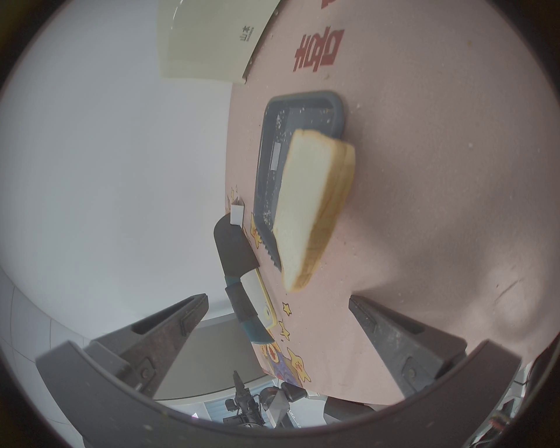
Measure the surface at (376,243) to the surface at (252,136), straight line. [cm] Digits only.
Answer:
22.8
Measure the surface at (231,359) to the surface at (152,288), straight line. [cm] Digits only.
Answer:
68.7
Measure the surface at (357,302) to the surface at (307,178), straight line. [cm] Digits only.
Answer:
8.1
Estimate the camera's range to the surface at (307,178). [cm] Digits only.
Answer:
7.3
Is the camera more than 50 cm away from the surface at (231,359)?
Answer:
Yes.
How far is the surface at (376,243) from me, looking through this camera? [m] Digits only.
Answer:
0.075
